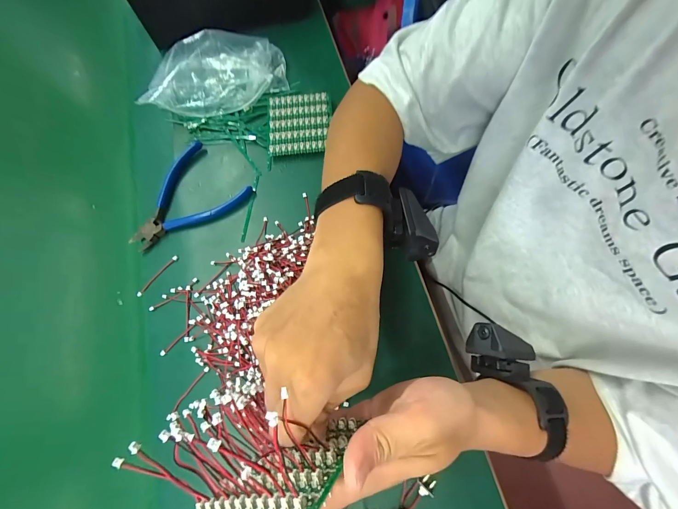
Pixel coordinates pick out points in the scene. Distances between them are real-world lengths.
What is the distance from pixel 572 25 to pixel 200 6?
2.047ft

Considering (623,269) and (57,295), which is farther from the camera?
(57,295)

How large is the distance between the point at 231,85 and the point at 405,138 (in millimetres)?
246

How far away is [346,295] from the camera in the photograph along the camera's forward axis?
19.4cm

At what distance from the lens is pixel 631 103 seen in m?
0.18

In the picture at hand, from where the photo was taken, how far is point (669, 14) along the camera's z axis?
0.531ft

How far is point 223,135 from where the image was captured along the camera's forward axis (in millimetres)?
401

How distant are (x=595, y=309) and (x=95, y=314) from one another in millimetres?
1137

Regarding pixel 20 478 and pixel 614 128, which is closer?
pixel 614 128

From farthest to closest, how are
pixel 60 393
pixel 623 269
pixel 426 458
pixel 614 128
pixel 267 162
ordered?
pixel 60 393 → pixel 267 162 → pixel 623 269 → pixel 614 128 → pixel 426 458

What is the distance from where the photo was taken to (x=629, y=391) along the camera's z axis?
0.814 ft

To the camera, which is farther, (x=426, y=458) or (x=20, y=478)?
(x=20, y=478)

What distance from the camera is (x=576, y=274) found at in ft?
0.85

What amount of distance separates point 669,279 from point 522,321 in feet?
0.62

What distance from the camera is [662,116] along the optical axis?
172 mm

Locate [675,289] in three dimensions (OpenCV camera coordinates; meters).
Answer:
(0.203, 0.021, 0.185)

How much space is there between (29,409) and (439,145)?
1.12 m

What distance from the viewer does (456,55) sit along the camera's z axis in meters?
0.24

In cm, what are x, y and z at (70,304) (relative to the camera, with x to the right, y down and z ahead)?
(-75.7, 14.1, 86.1)

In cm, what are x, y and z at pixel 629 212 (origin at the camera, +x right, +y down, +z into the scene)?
(18.7, -2.7, 19.7)

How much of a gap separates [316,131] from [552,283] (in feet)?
1.01

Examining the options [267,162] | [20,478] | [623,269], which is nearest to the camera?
[623,269]

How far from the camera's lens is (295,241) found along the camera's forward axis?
31.9 centimetres
